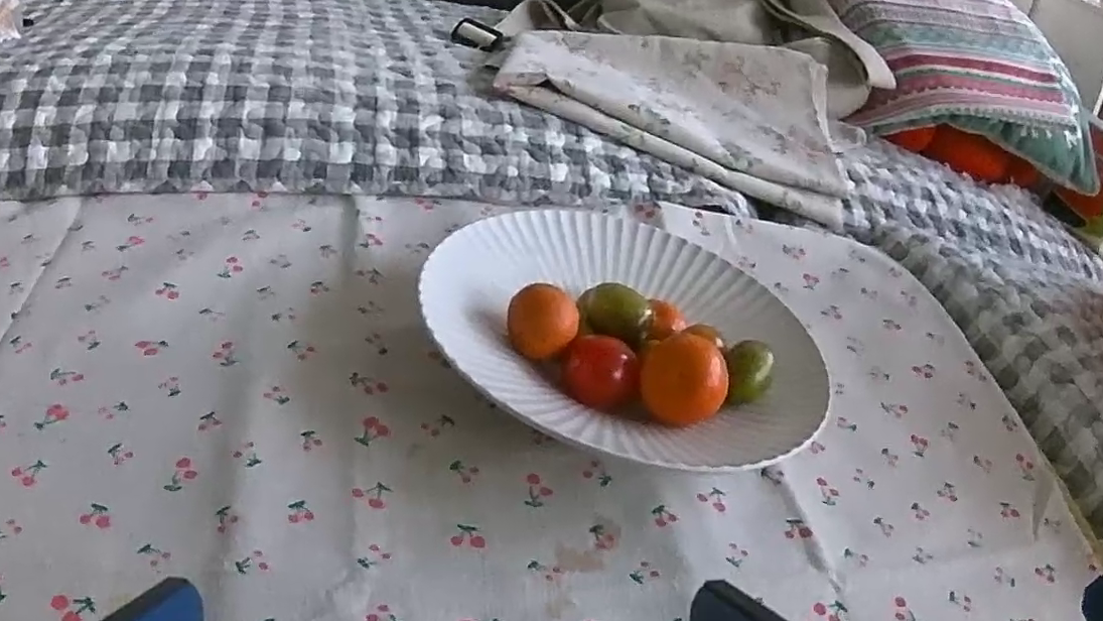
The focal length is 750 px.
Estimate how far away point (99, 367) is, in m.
0.348
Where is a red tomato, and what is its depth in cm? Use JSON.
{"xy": [598, 366], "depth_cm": 34.3}
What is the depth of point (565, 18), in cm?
74.6
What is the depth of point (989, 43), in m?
0.584
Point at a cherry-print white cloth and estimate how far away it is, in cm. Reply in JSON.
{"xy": [5, 416], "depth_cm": 31.2}
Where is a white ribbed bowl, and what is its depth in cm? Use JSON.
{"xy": [475, 270], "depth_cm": 39.1}
